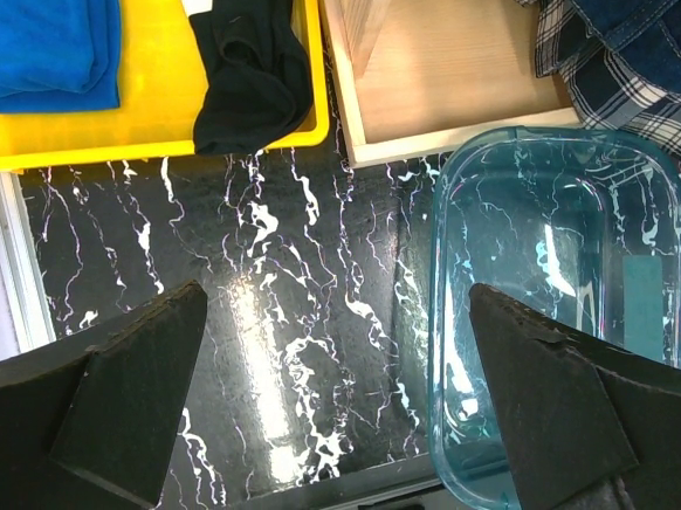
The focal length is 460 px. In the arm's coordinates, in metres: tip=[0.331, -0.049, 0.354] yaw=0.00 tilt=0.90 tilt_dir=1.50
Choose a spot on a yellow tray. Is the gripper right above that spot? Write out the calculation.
Yellow tray: at (160, 78)
Going straight down, the gripper lands at: (318, 260)
Error right in the image ≈ -0.166 m
Error up in the image ≈ 0.188 m
Image right, in the arm's axes = (cos(yaw), sin(yaw)) = (cos(0.00), sin(0.00)) = (1.000, 0.000)
Image up, in the arm's axes = (-sin(yaw), cos(yaw)) = (0.000, 1.000)
Move = error right · image right + error up · image up = -0.166 · (1.000, 0.000) + 0.188 · (0.000, 1.000) = (-0.166, 0.188) m
Goal = tip + move = (0.331, -0.049) + (-0.166, 0.188) = (0.165, 0.139) m
Distance to move = √((-0.166)² + 0.188²) = 0.251 m
Lined up (within 0.02 m)? 0.251 ≥ 0.02, so no
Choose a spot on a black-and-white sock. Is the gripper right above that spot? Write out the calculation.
Black-and-white sock: at (247, 60)
Going straight down, the gripper lands at: (318, 260)
Error right in the image ≈ -0.071 m
Error up in the image ≈ 0.194 m
Image right, in the arm's axes = (cos(yaw), sin(yaw)) = (cos(0.00), sin(0.00)) = (1.000, 0.000)
Image up, in the arm's axes = (-sin(yaw), cos(yaw)) = (0.000, 1.000)
Move = error right · image right + error up · image up = -0.071 · (1.000, 0.000) + 0.194 · (0.000, 1.000) = (-0.071, 0.194) m
Goal = tip + move = (0.331, -0.049) + (-0.071, 0.194) = (0.260, 0.145) m
Distance to move = √((-0.071)² + 0.194²) = 0.207 m
Lined up (within 0.02 m)? 0.207 ≥ 0.02, so no
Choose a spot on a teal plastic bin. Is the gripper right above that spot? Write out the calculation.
Teal plastic bin: at (557, 288)
Going straight down, the gripper lands at: (318, 260)
Error right in the image ≈ 0.269 m
Error up in the image ≈ -0.030 m
Image right, in the arm's axes = (cos(yaw), sin(yaw)) = (cos(0.00), sin(0.00)) = (1.000, 0.000)
Image up, in the arm's axes = (-sin(yaw), cos(yaw)) = (0.000, 1.000)
Move = error right · image right + error up · image up = 0.269 · (1.000, 0.000) + (-0.030) · (0.000, 1.000) = (0.269, -0.030) m
Goal = tip + move = (0.331, -0.049) + (0.269, -0.030) = (0.600, -0.079) m
Distance to move = √(0.269² + (-0.030)²) = 0.271 m
Lined up (within 0.02 m)? 0.271 ≥ 0.02, so no
